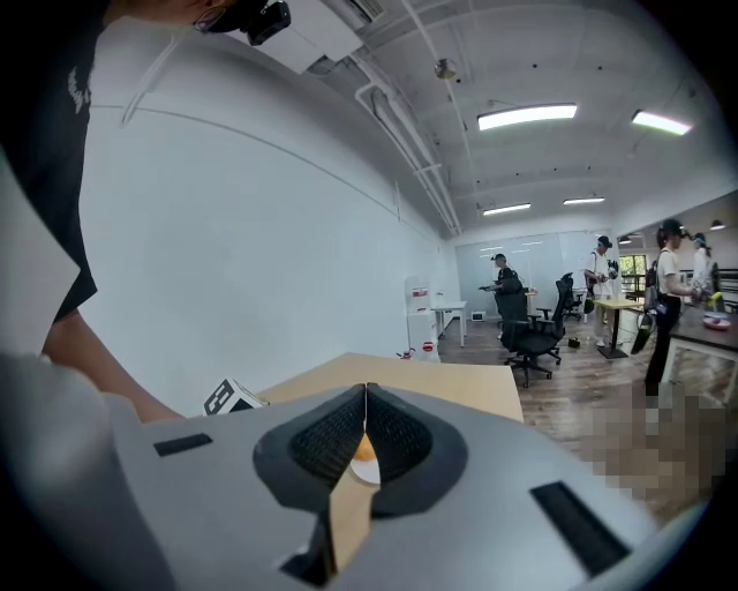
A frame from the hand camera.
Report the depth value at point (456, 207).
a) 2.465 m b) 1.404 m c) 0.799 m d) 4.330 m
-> d)
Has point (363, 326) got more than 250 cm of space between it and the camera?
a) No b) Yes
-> a)
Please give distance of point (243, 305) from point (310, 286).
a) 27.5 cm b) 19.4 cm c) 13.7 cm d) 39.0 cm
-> d)
